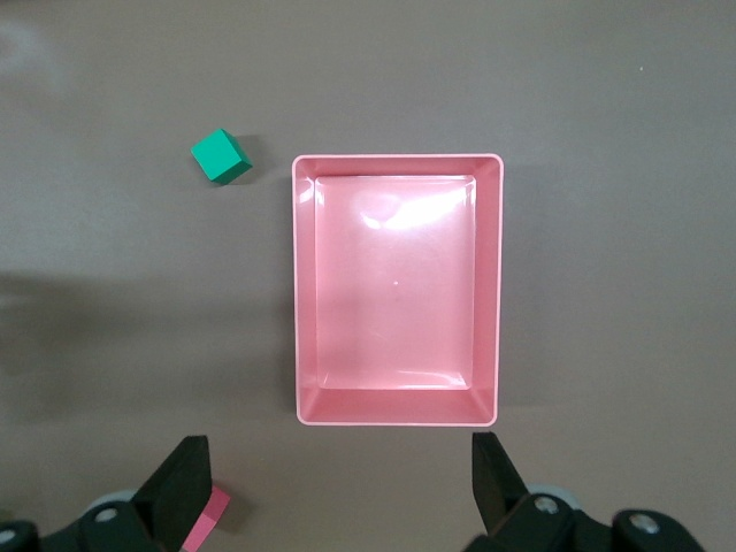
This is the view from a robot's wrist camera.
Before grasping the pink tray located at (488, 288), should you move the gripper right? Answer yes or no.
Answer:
yes
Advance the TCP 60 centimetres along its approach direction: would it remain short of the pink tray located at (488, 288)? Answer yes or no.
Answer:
no
